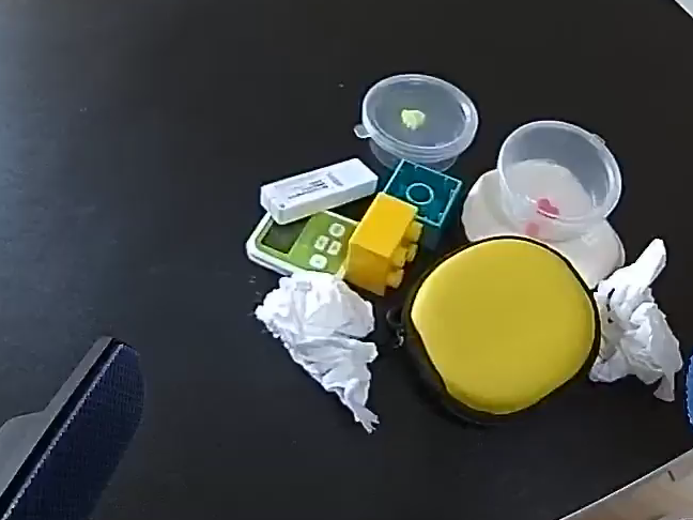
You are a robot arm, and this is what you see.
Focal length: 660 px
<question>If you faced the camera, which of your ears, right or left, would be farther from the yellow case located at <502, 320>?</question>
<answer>right</answer>
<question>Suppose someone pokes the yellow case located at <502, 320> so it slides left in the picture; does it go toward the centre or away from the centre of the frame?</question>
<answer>toward the centre</answer>
